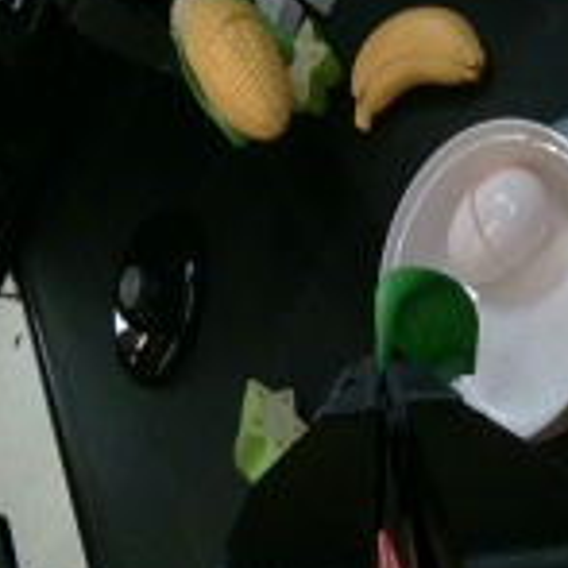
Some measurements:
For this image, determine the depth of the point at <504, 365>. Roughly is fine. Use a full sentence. Measured from the camera, the point at <504, 365> is 31 cm away.
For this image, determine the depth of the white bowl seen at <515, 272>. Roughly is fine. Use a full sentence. Measured from the camera, the white bowl seen at <515, 272> is 30 cm away.
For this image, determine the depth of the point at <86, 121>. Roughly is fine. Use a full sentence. Measured from the camera, the point at <86, 121> is 71 cm away.
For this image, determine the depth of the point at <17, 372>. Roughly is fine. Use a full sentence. Measured from the camera, the point at <17, 372> is 257 cm away.
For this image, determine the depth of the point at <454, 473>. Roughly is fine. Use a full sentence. Measured from the camera, the point at <454, 473> is 9 cm away.
